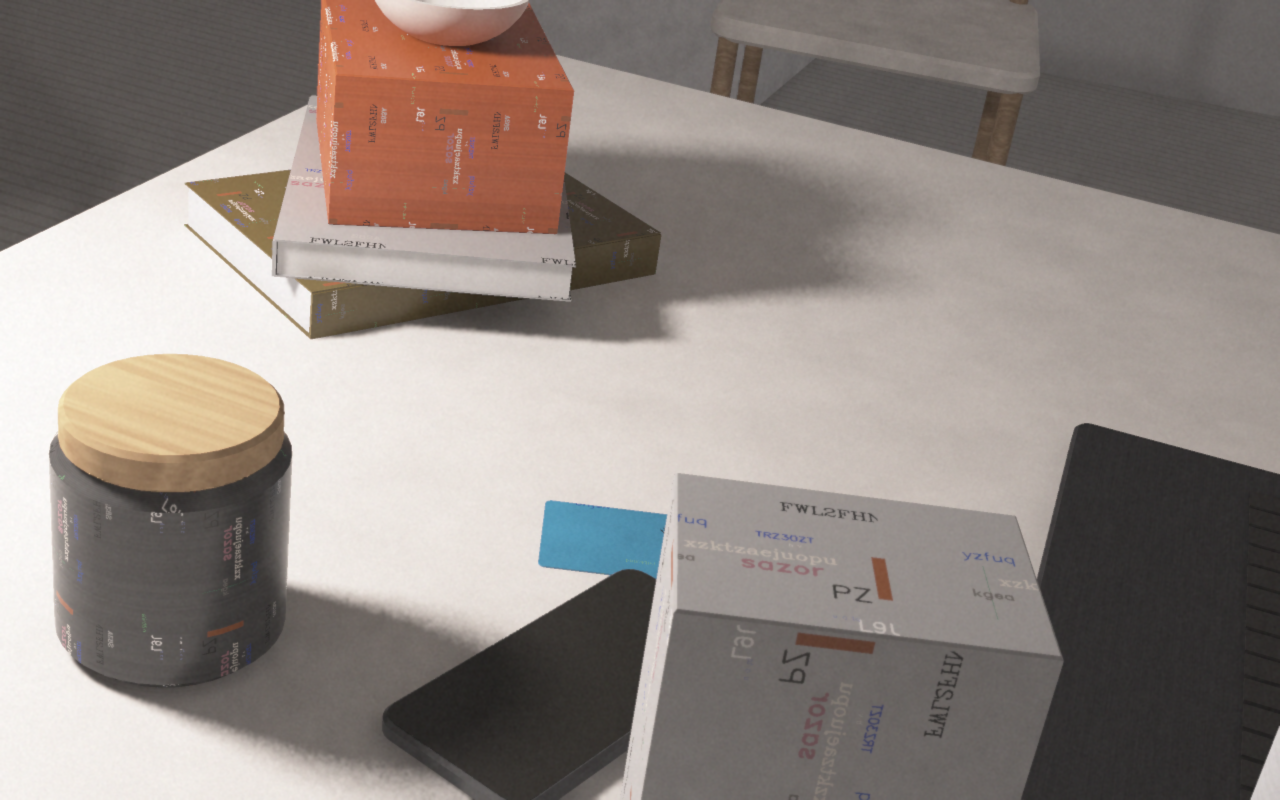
The camera's distance to the box at (440, 126) comes out to 0.881 meters.
The actual distance between the box at (440, 126) and the jar at (170, 519) is close to 0.354 meters.
The camera sees the bowl at (453, 19) at a depth of 0.893 meters.
The distance between the lens and the spot at (539, 372) is 0.884 meters.
From the lens, the jar at (170, 519) is about 0.583 meters away.
In camera coordinates, the phone at (536, 699) has a depth of 0.634 meters.
